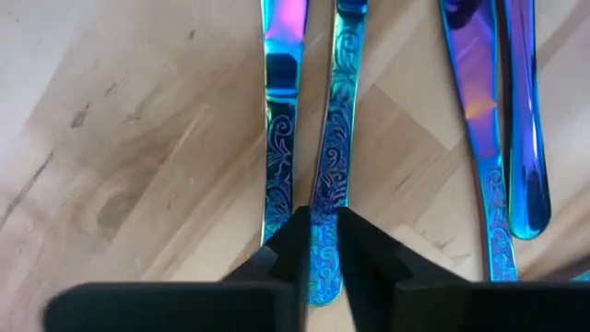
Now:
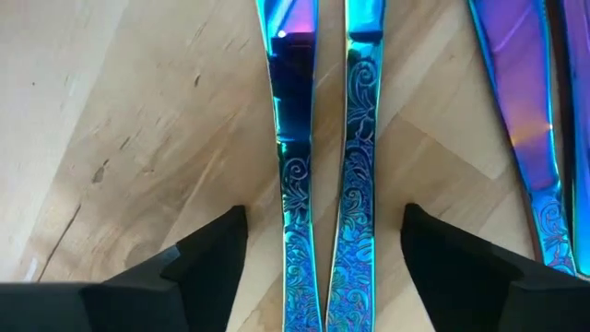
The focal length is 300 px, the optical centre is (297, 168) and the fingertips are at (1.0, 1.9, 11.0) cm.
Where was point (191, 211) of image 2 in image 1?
[173, 165]
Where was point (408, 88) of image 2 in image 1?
[384, 61]
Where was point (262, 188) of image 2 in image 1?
[246, 145]
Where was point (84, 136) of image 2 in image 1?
[68, 76]
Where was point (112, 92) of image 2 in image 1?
[103, 35]
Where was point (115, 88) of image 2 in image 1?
[108, 31]
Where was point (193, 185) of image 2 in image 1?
[178, 138]
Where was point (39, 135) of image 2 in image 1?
[16, 70]
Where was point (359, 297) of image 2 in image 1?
[330, 254]
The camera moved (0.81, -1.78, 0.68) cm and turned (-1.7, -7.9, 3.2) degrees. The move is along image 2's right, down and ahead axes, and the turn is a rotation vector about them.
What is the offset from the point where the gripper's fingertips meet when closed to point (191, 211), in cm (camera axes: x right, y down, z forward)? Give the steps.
Match in image 1: (173, 165)
Lens distortion: small
Without the rotation = (173, 165) rotated by (1.7, 7.9, -3.2) degrees = (219, 162)
Disparity in y = 162 - 211 = -49 px
Pixels from centre = 162 - 168 = -6 px
Depth = (focal length * move down - pixels from centre * move ahead) / disparity = (300 * (-1.78) - (-6) * 0.68) / (-49) = (-534 - (-4.08)) / (-49) = -529.92 / (-49) = 10.8 cm
Right of the camera = (x - centre x) * depth / focal length = (191 - 297) * 10.8 / 300 = -3.8 cm
Down from the camera = (y - centre y) * depth / focal length = (211 - 168) * 10.8 / 300 = 1.5 cm
From the fingertips = (right, down, depth) - fingertips = (-3.8, 1.5, 10.8) - (1.0, 1.9, 11.0) = (-4.8, -0.4, -0.2) cm
Is that point where the fingertips would close? maybe
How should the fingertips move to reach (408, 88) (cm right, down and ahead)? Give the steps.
Match in image 1: (384, 61)
Lens distortion: small
Without the rotation = (384, 61) rotated by (1.7, 7.9, -3.2) degrees = (425, 39)
Disparity in y = 39 - 88 = -49 px
Pixels from centre = 39 - 168 = -129 px
Depth = (focal length * move down - pixels from centre * move ahead) / disparity = (300 * (-1.78) - (-129) * 0.68) / (-49) = (-534 - (-87.72)) / (-49) = -446.28 / (-49) = 9.1 cm
Right of the camera = (x - centre x) * depth / focal length = (408 - 297) * 9.1 / 300 = 3.4 cm
Down from the camera = (y - centre y) * depth / focal length = (88 - 168) * 9.1 / 300 = -2.4 cm
From the fingertips = (right, down, depth) - fingertips = (3.4, -2.4, 9.1) - (1.0, 1.9, 11.0) = (2.4, -4.3, -1.9) cm
Is that point where the fingertips would close? no
